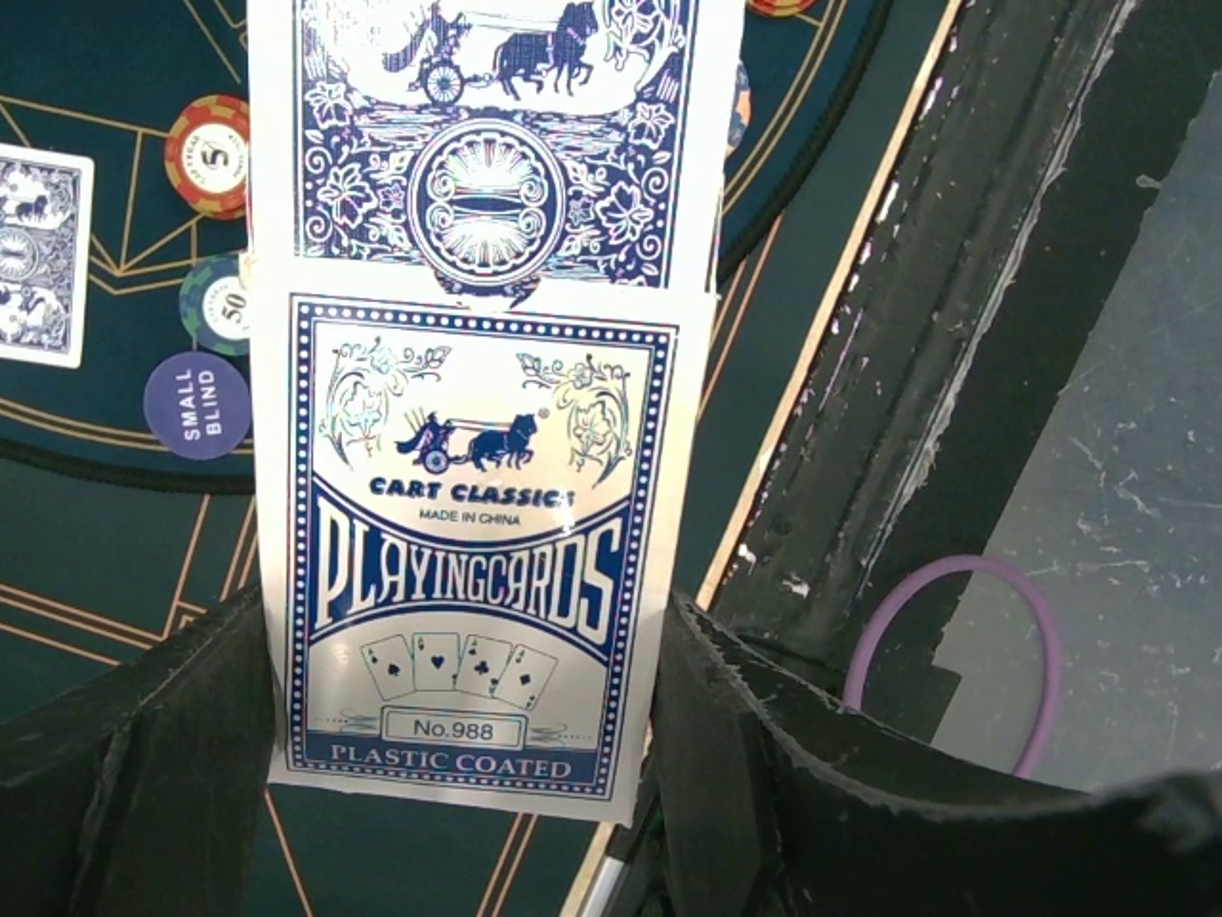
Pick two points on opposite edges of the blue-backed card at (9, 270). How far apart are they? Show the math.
True size ≈ 8.8 cm
Opposite edges: (4, 358), (17, 148)
Size in the image = √((17 − 4)² + (358 − 148)²) = 210 px
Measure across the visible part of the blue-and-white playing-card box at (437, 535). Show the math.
True size ≈ 6.2 cm
Opposite edges: (260, 519), (672, 558)
Size in the image = √((672 − 260)² + (558 − 519)²) = 414 px
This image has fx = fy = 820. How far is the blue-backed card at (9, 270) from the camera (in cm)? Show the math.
Distance from the camera = focal length × true size / size in the image = 820 × 8.8 / 210 = 34.4 cm
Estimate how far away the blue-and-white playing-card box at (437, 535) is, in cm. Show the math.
Distance from the camera = focal length × true size / size in the image = 820 × 6.2 / 414 = 12.3 cm
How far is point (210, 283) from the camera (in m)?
0.34
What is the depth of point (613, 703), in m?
0.13
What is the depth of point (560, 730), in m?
0.08
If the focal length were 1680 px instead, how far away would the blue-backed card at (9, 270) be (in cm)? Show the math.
Distance from the camera = focal length × true size / size in the image = 1680 × 8.8 / 210 = 70.4 cm
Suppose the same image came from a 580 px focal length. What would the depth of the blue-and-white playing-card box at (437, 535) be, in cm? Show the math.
Distance from the camera = focal length × true size / size in the image = 580 × 6.2 / 414 = 8.7 cm
